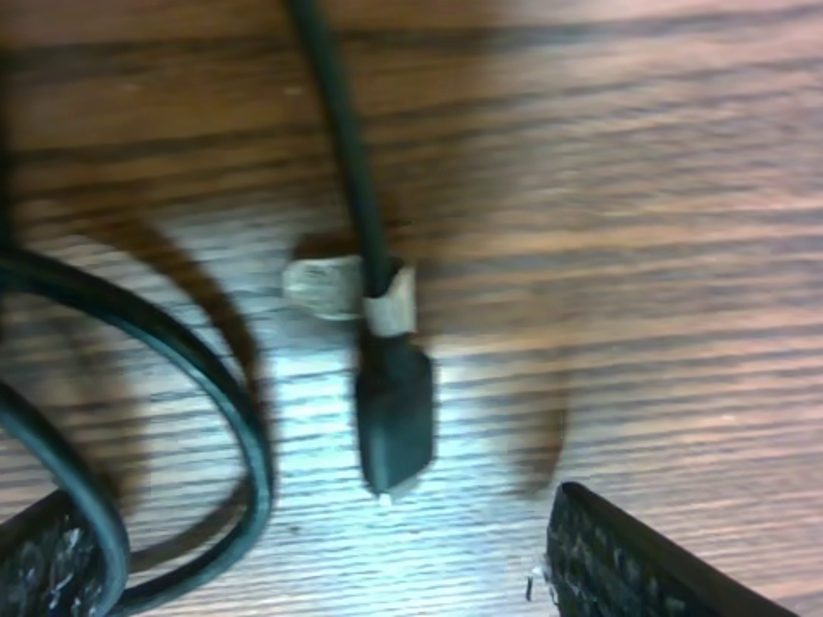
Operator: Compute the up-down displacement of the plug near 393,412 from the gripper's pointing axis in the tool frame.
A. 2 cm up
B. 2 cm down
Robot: A
